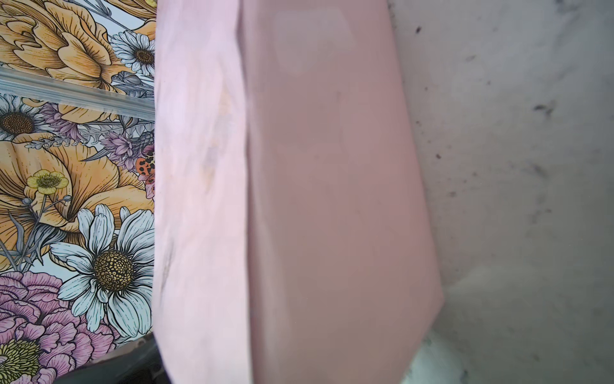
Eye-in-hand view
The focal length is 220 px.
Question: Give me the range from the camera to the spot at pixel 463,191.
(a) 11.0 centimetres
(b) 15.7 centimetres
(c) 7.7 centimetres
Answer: c

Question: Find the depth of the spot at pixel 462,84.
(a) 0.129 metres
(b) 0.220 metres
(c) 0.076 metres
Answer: c

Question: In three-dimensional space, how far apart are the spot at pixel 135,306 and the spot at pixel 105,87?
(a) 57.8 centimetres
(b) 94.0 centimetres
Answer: a

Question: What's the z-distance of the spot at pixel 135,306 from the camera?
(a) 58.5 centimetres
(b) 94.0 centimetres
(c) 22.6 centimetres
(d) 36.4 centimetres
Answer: a

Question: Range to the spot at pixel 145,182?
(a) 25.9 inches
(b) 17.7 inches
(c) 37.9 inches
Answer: a

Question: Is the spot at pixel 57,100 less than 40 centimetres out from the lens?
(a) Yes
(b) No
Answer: b

